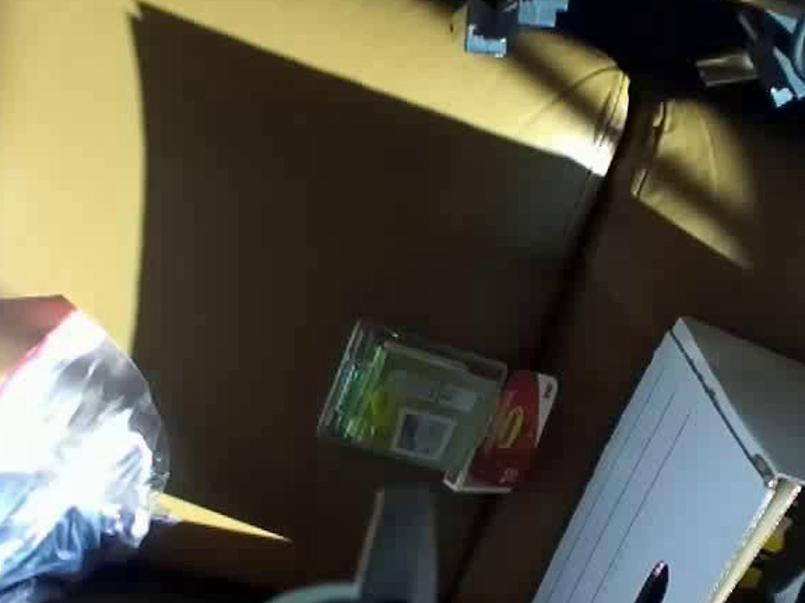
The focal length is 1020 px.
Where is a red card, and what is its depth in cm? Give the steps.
Location: (508, 440)
Opposite edges: (488, 490), (539, 373)
Apparent size = sqrt((539 - 488)^2 + (490 - 373)^2) = 128 px
Actual size: about 10.7 cm
Distance = focal length * actual size / apparent size = 1020 * 10.7 / 128 = 85.3 cm
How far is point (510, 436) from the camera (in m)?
0.818
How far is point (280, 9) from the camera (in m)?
0.691
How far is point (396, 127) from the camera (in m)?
0.726
